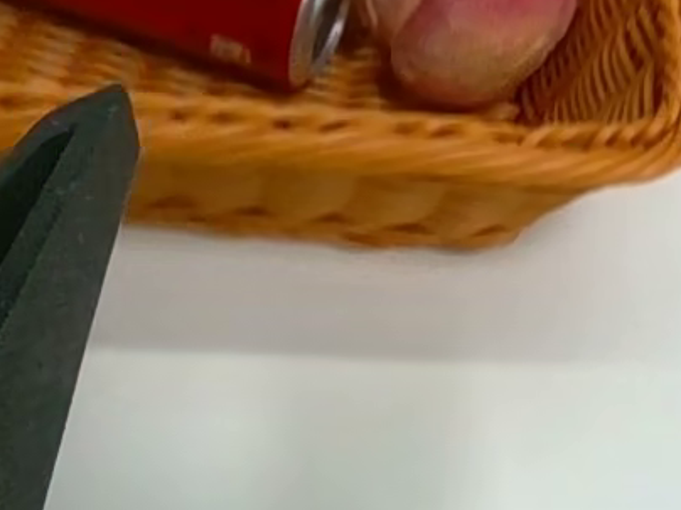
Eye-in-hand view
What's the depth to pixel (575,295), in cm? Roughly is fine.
36 centimeters
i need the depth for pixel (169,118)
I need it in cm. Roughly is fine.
27 centimeters
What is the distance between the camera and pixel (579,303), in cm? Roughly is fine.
36 centimeters
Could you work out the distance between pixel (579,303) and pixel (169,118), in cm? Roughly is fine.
16 centimeters
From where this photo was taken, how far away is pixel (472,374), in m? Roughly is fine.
0.34 meters
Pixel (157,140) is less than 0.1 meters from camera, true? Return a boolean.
false
